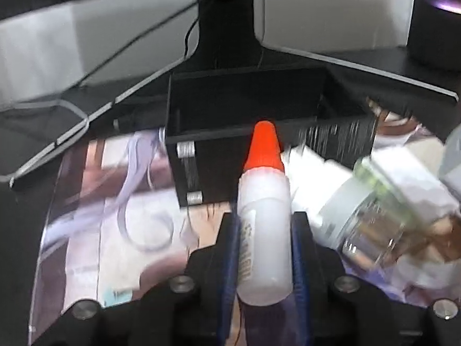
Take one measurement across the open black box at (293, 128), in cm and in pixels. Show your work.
Actual size ≈ 17.0 cm
Opposite edges: (165, 141), (375, 121)
Size in pixels = √((375 - 165)² + (141 - 121)²) = 211 px
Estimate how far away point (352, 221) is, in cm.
20.5
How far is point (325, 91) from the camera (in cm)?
36.2
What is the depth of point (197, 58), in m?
0.496
